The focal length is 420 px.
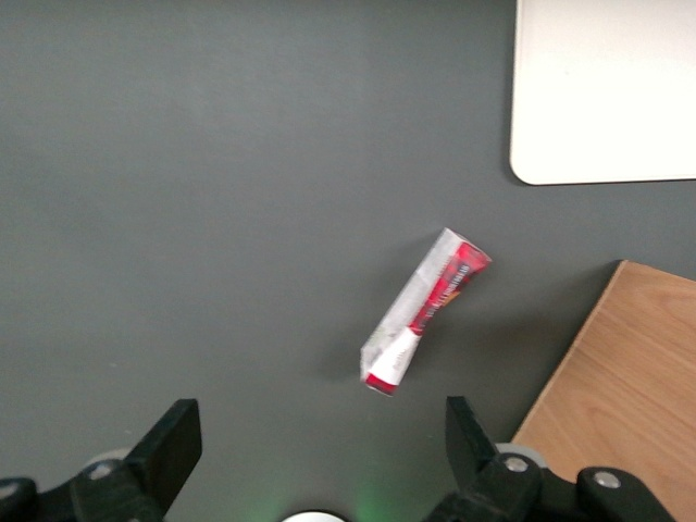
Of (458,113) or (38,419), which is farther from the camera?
(38,419)

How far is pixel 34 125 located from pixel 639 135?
780mm

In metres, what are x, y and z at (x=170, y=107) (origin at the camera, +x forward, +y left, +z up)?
(0.535, 0.231, 0.204)

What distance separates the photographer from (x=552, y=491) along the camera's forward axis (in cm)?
10.0

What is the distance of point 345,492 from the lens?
677 mm

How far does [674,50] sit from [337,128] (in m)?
0.423

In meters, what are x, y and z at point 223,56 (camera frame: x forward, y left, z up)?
(0.521, 0.159, 0.261)

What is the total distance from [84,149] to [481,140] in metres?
0.518

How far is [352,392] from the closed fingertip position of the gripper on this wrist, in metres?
0.488

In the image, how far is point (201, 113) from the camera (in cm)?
53.7

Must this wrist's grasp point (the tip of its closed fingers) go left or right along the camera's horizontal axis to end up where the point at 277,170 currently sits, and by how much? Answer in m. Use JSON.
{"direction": "left", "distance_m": 0.084}

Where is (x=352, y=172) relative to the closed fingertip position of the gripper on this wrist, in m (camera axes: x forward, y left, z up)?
(0.391, -0.014, 0.176)

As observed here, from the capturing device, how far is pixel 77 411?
64.3 centimetres

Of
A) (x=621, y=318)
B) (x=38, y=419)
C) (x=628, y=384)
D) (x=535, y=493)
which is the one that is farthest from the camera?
(x=38, y=419)

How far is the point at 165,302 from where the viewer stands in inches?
23.59

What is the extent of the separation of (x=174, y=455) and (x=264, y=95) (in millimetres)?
492

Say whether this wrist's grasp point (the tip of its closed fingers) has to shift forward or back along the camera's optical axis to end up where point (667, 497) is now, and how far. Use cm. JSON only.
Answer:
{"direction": "forward", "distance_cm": 22.9}

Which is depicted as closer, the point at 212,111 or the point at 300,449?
the point at 212,111

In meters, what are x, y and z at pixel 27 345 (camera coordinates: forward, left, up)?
(0.616, 0.475, -0.116)

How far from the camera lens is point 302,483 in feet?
2.208

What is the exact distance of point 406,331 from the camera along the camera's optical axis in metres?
0.496

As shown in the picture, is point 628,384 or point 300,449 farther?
point 300,449

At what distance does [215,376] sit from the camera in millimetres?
627

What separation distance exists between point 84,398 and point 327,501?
0.413 metres

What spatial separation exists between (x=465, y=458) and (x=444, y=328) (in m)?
0.497

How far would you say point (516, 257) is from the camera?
0.581 m

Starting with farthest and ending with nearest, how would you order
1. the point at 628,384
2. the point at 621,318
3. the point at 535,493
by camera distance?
the point at 621,318, the point at 628,384, the point at 535,493
